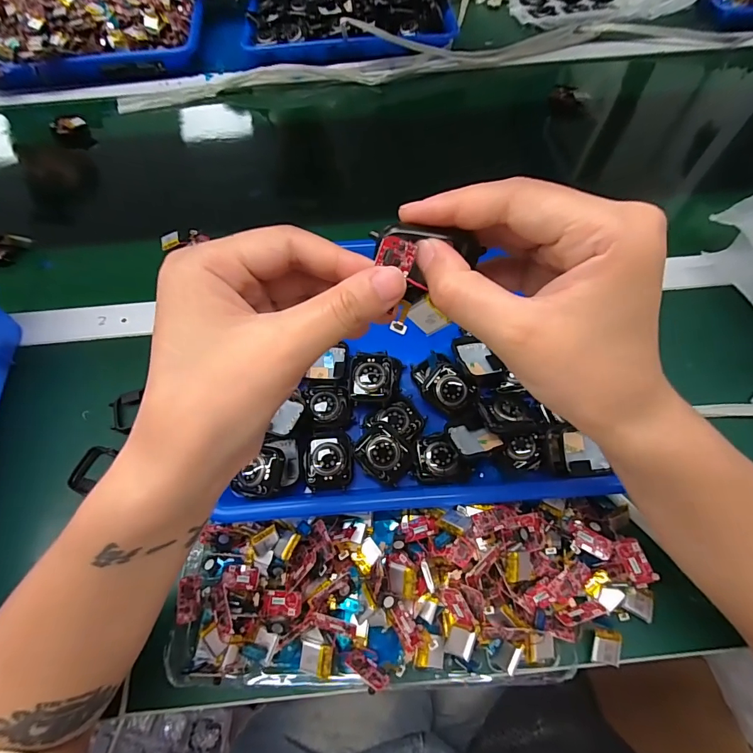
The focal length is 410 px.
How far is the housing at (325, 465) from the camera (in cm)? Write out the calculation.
Opposite edges: (328, 435), (328, 490)
True size ≈ 4.3 cm
Size in the image = 490 - 435 = 55 px
Distance from the camera = focal length · true size / size in the image = 410 · 4.3 / 55 = 32.1 cm
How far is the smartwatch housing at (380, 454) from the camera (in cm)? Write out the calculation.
Opposite edges: (363, 434), (404, 476)
True size ≈ 4.4 cm
Size in the image = √((404 - 363)² + (476 - 434)²) = 59 px
Distance from the camera = focal length · true size / size in the image = 410 · 4.4 / 59 = 30.6 cm
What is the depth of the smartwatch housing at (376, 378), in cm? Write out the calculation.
Opposite edges: (350, 377), (401, 377)
True size ≈ 4.2 cm
Size in the image = 401 - 350 = 51 px
Distance from the camera = focal length · true size / size in the image = 410 · 4.2 / 51 = 33.8 cm
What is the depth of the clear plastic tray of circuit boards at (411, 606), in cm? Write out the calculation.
Opposite edges: (175, 616), (659, 579)
True size ≈ 32.4 cm
Size in the image = √((659 - 175)² + (616 - 579)²) = 485 px
Distance from the camera = focal length · true size / size in the image = 410 · 32.4 / 485 = 27.4 cm
